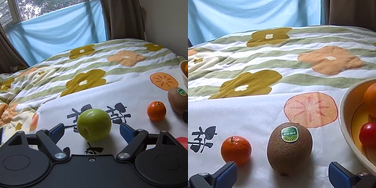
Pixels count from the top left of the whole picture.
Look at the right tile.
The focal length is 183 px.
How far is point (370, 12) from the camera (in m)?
1.111
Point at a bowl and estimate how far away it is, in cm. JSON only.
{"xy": [346, 117], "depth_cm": 21.9}
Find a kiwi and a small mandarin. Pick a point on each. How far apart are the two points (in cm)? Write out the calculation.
Kiwi: pixel (289, 148), depth ≈ 18.5 cm
Small mandarin: pixel (236, 150), depth ≈ 20.3 cm
Offset in the image plane ≈ 6.1 cm
Depth offset = 20.3 - 18.5 = 1.8 cm
Total distance = sqrt(offset in the image plane^2 + depth offset^2) = sqrt(6.1^2 + 1.8^2) = 6.4 cm
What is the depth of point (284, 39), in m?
0.982
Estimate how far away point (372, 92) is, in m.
0.214
